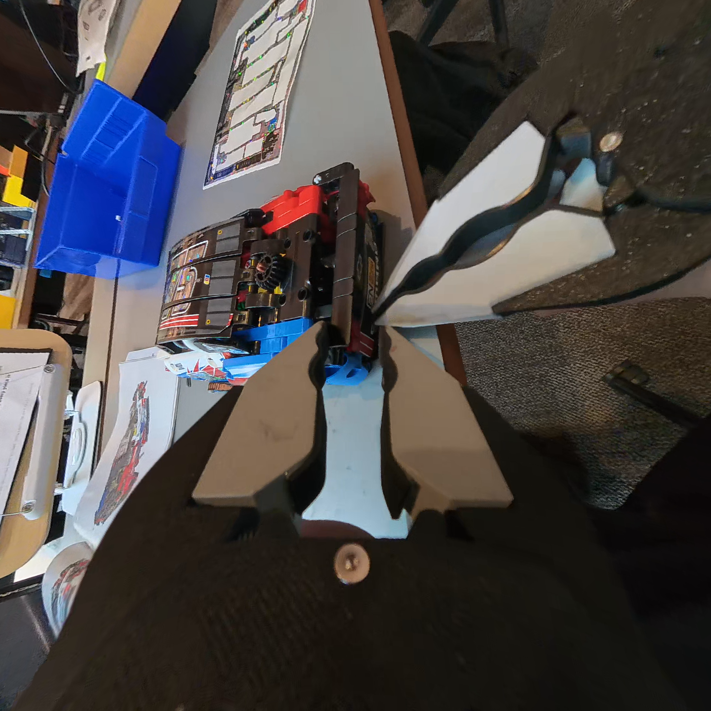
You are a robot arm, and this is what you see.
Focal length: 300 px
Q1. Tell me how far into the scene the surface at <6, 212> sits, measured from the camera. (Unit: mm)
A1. 1484 mm

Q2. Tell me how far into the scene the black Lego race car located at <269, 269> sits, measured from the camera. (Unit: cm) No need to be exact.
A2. 16 cm

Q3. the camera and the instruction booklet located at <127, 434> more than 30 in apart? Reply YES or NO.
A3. NO

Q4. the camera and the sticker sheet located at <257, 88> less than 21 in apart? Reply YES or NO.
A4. YES

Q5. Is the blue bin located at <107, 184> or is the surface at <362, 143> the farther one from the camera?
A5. the blue bin located at <107, 184>

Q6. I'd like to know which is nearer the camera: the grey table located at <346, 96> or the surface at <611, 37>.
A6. the surface at <611, 37>

